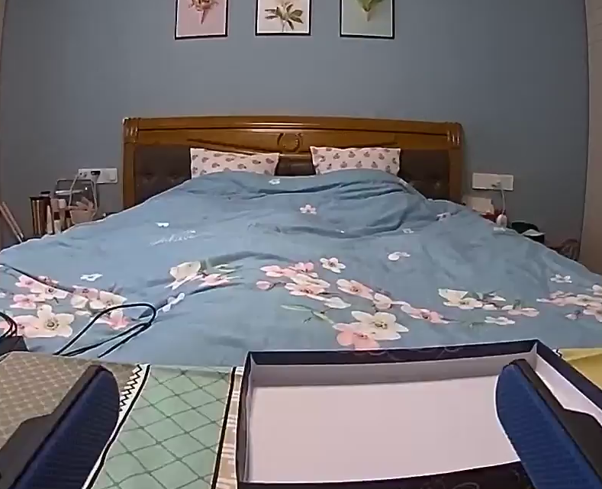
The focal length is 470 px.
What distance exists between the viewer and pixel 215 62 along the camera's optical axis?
2.406 metres

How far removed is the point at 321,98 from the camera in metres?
2.437

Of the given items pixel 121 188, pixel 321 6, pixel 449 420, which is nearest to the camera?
pixel 449 420

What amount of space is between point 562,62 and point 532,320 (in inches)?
89.35

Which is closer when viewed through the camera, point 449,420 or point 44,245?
point 449,420

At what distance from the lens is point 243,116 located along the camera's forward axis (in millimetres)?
2456

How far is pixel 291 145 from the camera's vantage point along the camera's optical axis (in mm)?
2391

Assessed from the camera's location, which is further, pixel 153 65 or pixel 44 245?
pixel 153 65

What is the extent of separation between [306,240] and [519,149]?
1.796m

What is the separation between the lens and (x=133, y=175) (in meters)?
2.428

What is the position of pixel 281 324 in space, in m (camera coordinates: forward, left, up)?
(0.691, 0.028, -0.119)

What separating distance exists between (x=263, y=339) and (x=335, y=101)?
201.3cm

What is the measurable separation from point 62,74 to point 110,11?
47.4 cm

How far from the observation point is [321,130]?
2.391 meters

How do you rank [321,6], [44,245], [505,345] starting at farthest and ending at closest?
1. [321,6]
2. [44,245]
3. [505,345]

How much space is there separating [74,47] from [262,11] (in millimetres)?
1149

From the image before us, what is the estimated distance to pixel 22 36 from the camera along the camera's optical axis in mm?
2371

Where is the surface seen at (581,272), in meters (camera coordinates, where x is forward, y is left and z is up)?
(1.124, -0.768, -0.081)

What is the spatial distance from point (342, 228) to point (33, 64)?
2.209 m

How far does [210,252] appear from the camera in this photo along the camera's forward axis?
1086 millimetres

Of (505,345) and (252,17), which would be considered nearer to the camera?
(505,345)

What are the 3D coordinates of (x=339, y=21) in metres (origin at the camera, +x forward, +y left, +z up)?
(2.350, -0.205, 1.209)

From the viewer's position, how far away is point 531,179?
2502mm
